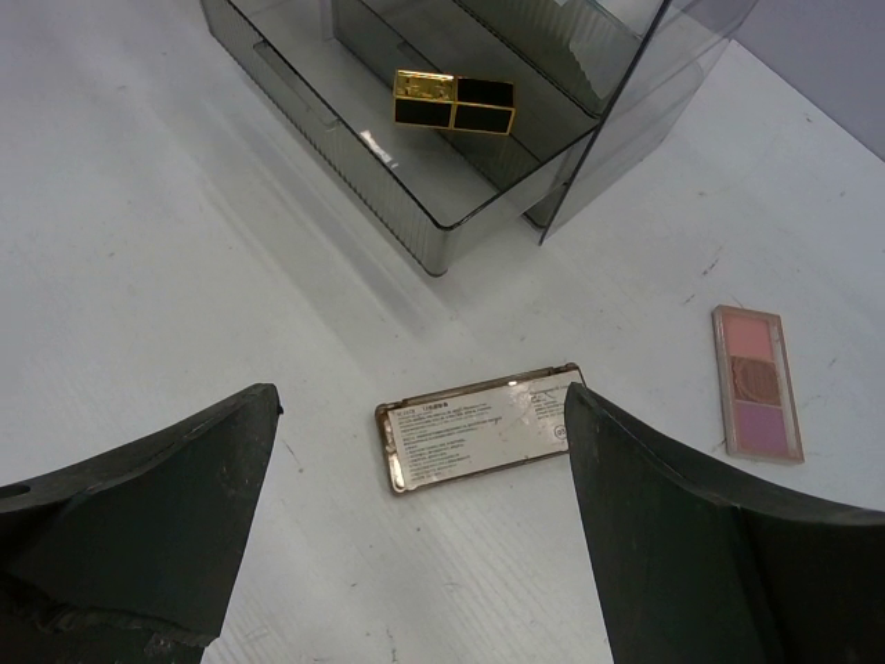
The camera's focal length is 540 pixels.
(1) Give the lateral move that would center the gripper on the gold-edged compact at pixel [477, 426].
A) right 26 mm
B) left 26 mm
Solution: A
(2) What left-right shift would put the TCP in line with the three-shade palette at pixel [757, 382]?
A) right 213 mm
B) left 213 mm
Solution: A
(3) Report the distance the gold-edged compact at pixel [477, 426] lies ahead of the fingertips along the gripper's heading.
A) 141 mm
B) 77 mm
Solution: B
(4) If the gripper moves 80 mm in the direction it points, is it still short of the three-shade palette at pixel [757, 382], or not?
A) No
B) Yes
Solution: B
